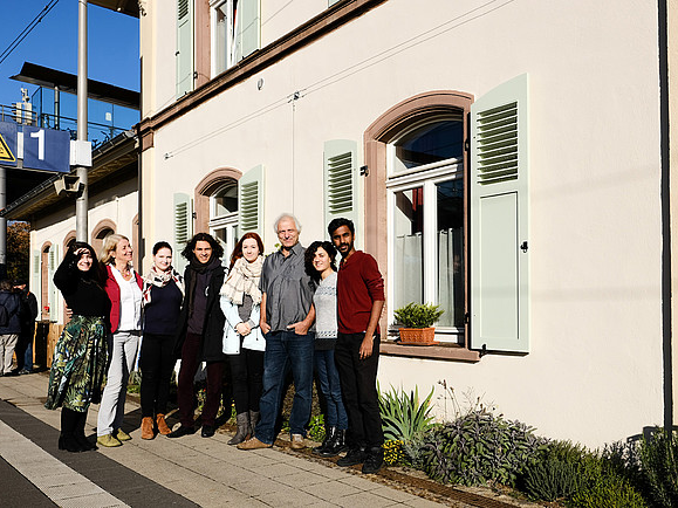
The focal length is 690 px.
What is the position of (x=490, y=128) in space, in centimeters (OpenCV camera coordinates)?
(127, -106, 582)

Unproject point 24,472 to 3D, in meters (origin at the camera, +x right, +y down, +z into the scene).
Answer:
(-2.49, 1.73, 5.41)

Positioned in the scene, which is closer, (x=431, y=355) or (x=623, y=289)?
(x=623, y=289)

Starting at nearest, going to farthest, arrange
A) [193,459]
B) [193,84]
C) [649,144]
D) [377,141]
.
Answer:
[649,144] → [193,459] → [377,141] → [193,84]

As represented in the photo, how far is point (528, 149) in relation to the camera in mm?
5493

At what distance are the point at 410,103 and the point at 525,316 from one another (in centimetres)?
243

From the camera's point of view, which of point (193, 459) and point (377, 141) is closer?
point (193, 459)

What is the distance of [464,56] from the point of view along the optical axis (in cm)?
612

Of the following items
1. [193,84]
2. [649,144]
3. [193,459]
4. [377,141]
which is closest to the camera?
[649,144]

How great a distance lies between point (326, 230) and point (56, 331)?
7.60 metres

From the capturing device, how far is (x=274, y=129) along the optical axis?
878cm

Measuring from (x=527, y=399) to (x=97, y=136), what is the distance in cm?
1877

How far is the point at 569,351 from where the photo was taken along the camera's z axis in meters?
5.14

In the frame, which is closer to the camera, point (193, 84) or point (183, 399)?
point (183, 399)

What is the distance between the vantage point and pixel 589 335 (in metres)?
5.02

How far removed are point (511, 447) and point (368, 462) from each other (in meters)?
1.12

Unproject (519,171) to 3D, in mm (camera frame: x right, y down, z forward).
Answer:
(1440, -659, 5523)

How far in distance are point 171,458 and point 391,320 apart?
101 inches

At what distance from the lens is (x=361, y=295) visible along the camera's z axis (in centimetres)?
552

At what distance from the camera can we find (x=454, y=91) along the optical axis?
6188 mm

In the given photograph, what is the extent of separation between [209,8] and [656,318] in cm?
868

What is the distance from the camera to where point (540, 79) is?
5451 millimetres

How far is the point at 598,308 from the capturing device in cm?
498
